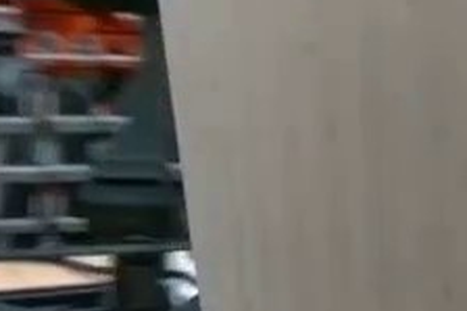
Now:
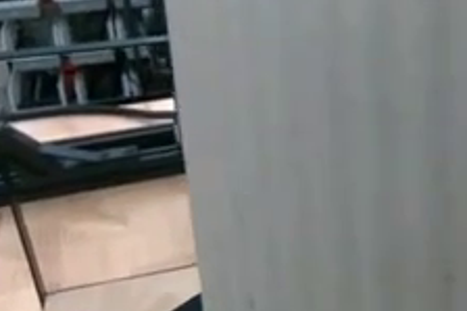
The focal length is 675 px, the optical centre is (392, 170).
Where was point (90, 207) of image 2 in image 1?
out of view
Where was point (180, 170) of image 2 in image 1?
out of view
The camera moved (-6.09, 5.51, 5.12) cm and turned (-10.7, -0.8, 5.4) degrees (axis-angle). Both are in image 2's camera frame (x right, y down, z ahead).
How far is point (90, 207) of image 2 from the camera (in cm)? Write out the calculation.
In image 1: out of view, so can't triangulate
Depth ≈ 53.0 cm
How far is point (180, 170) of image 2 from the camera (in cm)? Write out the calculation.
In image 1: out of view, so can't triangulate
Depth ≈ 57.5 cm
